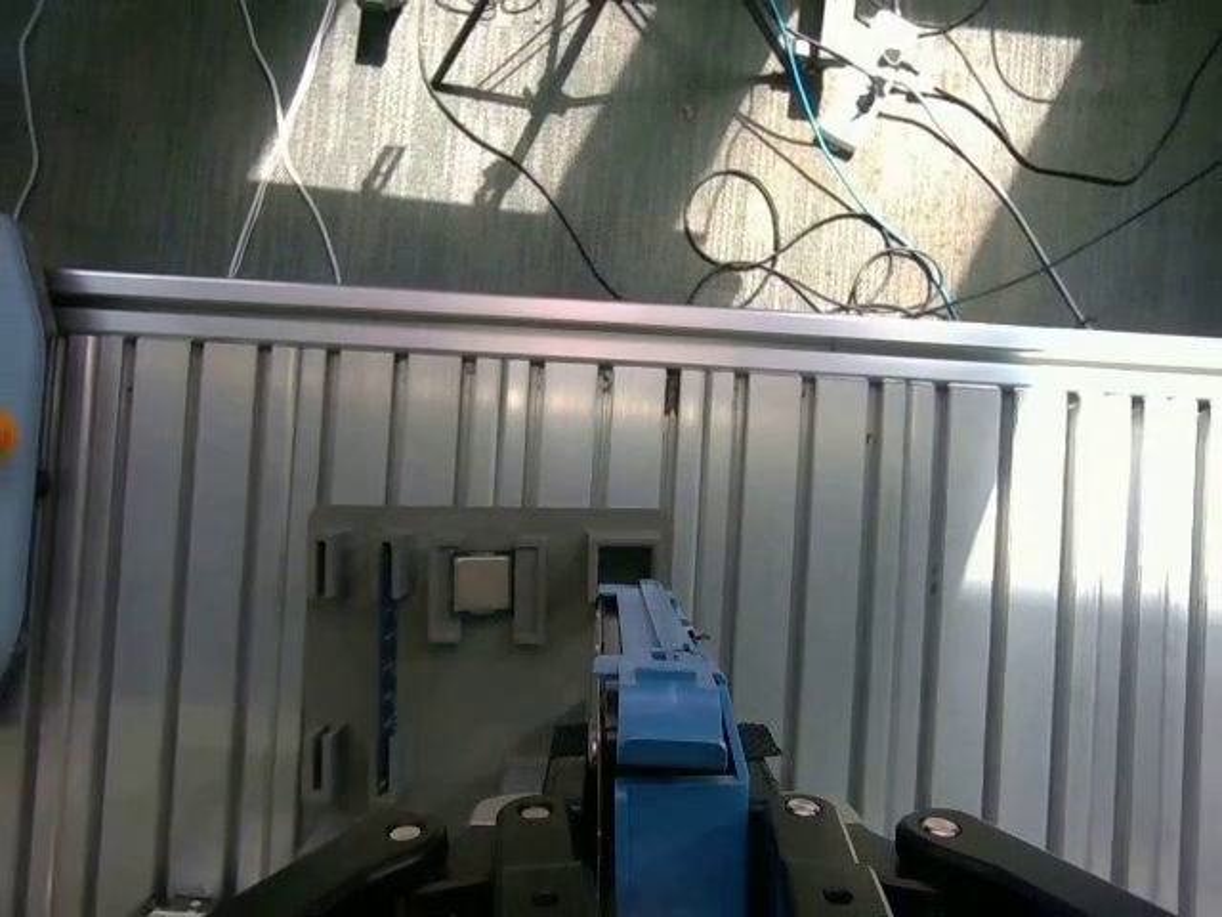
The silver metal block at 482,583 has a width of 31 mm.
